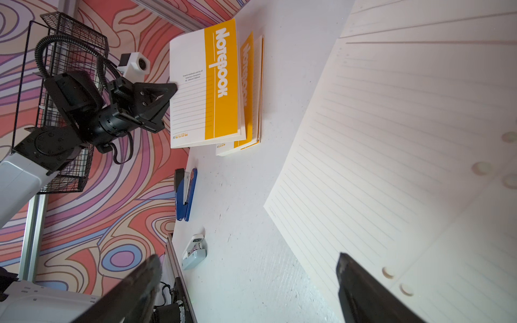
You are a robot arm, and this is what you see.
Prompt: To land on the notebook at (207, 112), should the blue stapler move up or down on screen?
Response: Up

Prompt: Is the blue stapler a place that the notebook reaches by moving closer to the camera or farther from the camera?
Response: Farther

